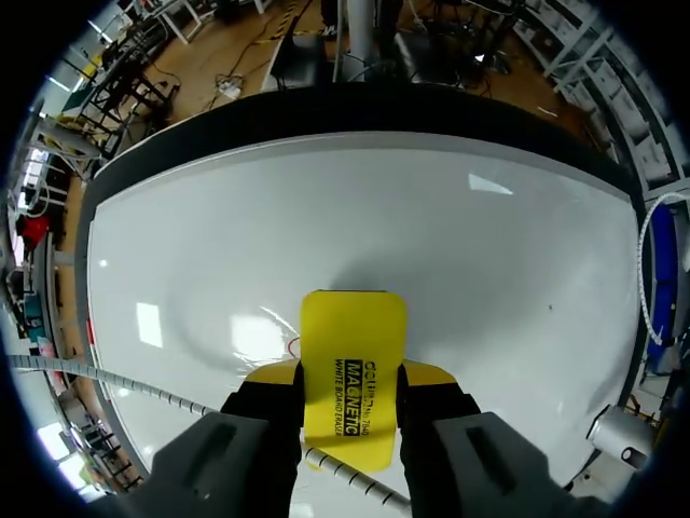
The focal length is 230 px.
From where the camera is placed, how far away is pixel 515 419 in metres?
0.13

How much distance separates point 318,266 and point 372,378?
0.08 m

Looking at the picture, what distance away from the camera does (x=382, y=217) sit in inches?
5.72

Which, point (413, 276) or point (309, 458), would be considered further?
point (413, 276)

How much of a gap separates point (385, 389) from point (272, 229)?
4.76 inches

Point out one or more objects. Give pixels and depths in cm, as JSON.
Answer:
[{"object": "yellow eraser", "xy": [353, 362], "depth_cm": 8.9}]

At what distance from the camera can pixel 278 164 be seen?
15.1 cm

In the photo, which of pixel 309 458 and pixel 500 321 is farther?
pixel 500 321

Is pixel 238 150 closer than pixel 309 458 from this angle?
No

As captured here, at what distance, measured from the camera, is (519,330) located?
0.14 meters

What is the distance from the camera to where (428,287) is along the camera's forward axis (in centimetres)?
14.2

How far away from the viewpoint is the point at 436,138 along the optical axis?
14.6 centimetres

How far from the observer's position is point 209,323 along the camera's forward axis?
0.15 metres

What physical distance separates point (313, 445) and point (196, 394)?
14.2 cm

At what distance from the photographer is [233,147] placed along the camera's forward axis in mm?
155

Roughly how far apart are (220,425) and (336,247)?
0.12 m

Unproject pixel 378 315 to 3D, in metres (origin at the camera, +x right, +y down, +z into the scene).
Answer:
(0.012, 0.021, 0.093)

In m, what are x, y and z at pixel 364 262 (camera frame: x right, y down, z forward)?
(0.009, -0.001, 0.145)
